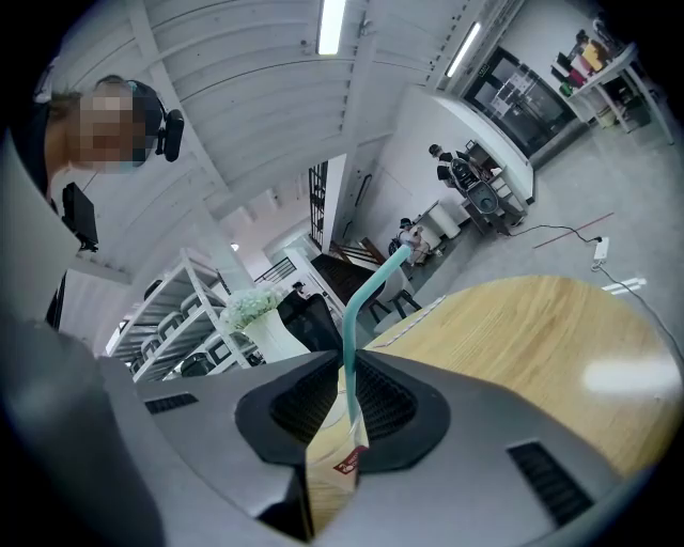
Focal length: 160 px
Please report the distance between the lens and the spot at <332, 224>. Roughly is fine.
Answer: 504 cm
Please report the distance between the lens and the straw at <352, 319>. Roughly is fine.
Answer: 11 cm
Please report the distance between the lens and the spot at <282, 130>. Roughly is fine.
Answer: 164 cm
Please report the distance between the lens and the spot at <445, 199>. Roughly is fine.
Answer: 281 cm
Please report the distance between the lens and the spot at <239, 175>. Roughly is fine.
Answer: 179 cm
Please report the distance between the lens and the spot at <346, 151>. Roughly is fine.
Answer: 246 cm
